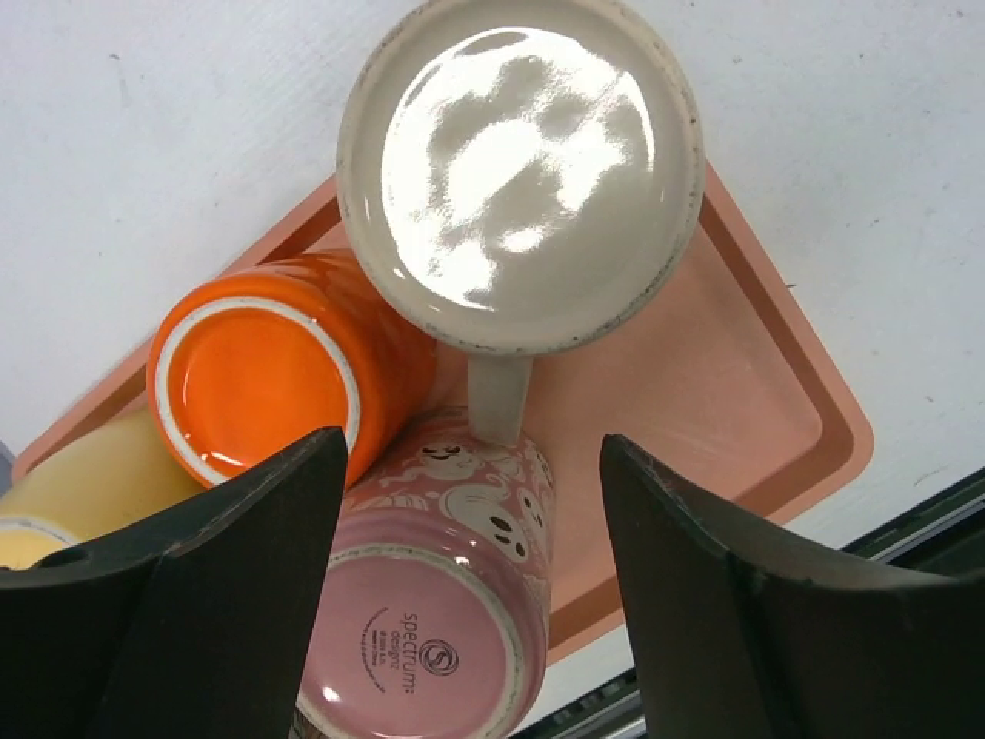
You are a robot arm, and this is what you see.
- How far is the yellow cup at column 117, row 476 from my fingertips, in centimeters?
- Approximately 15.1 centimeters
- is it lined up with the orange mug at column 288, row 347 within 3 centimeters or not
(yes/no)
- No
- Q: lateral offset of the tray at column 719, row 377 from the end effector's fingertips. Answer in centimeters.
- 10.5 centimeters right
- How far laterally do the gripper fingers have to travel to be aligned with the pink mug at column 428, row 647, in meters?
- 0.012 meters left
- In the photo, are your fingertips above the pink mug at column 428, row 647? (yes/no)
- Yes
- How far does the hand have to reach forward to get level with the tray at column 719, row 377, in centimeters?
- Approximately 8.7 centimeters
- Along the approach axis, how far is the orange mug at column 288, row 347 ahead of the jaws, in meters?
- Approximately 0.046 meters
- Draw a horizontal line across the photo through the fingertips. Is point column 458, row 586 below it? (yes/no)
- Yes
